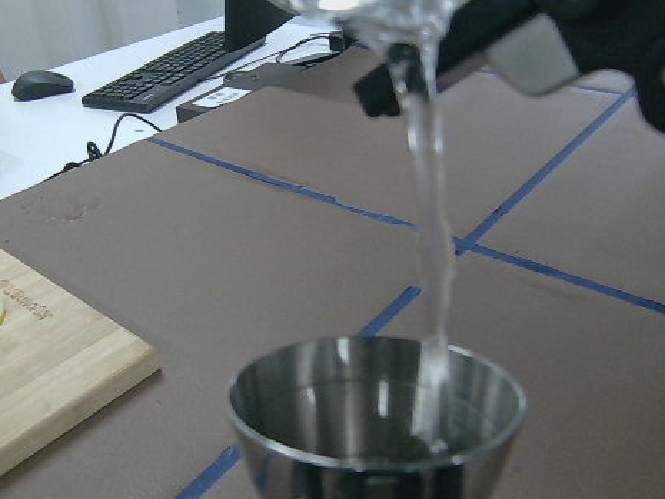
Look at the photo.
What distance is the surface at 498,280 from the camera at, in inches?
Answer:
approx. 19.2in
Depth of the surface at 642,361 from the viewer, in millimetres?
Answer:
approx. 410mm
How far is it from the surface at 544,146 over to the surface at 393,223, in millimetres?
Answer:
approx. 218mm
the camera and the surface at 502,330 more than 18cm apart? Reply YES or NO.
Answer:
YES
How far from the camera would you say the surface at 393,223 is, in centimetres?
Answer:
approx. 56.4cm
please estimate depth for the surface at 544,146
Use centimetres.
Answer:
approx. 68.3cm
